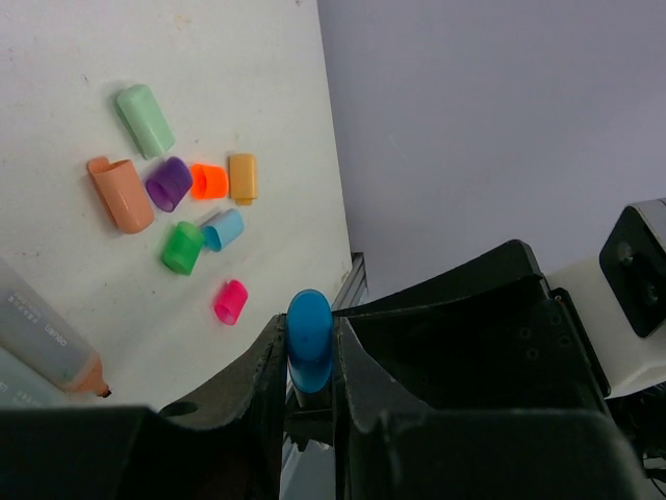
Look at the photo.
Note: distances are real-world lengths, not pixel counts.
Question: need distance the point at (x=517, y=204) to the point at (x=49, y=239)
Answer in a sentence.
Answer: Measured in 3D, the distance from the point at (x=517, y=204) to the point at (x=49, y=239) is 65.7 cm.

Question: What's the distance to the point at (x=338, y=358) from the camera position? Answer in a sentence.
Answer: The distance between the lens and the point at (x=338, y=358) is 10.0 cm.

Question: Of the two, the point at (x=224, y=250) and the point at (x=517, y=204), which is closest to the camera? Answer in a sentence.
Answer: Of the point at (x=224, y=250) and the point at (x=517, y=204), the camera is closer to the point at (x=224, y=250).

